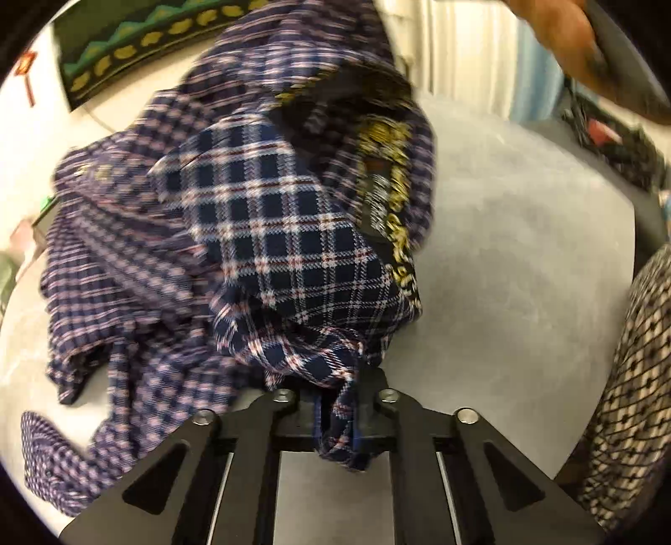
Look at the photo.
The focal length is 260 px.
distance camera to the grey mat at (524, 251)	179 millimetres
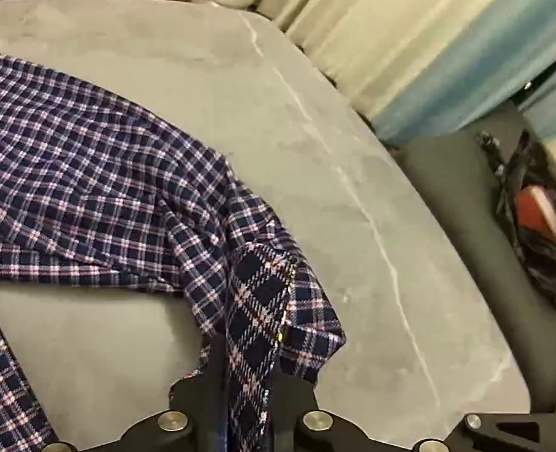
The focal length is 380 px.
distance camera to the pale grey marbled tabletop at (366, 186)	323 millimetres
